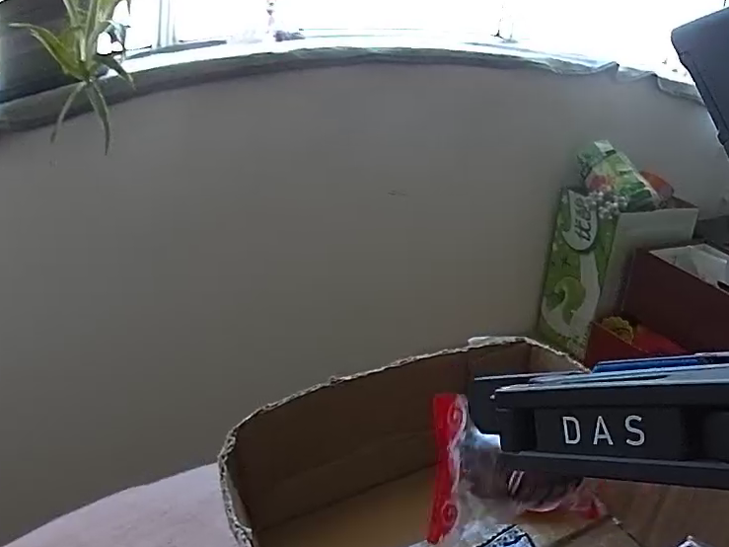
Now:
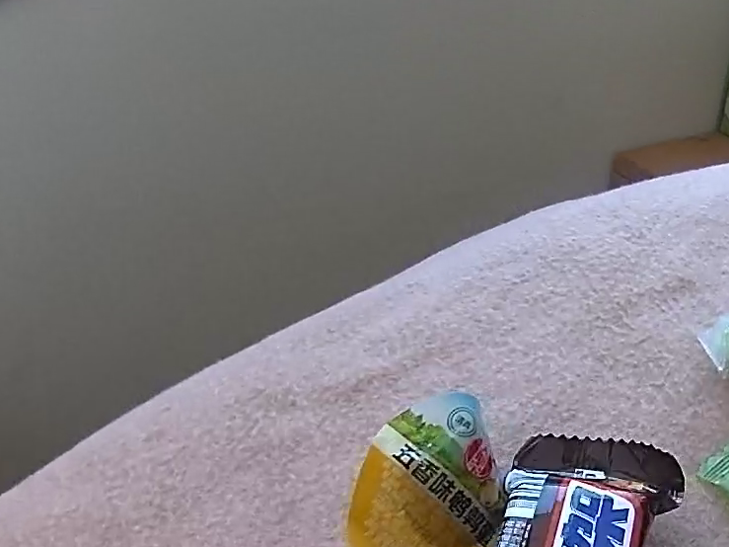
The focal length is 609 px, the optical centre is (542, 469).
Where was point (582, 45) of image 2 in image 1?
[371, 258]
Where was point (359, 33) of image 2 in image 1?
[152, 257]
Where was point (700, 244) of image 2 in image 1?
[162, 543]
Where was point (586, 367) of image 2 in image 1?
out of view
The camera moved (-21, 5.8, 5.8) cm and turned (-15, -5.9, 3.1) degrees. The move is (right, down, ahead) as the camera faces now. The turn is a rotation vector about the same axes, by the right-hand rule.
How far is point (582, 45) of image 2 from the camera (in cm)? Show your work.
Match in image 1: (371, 258)
Lens distortion: too large to triangulate
Depth by eye ≈ 57.7 cm
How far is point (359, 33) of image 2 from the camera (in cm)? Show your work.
Match in image 1: (152, 257)
Lens distortion: too large to triangulate
Depth by eye ≈ 42.5 cm
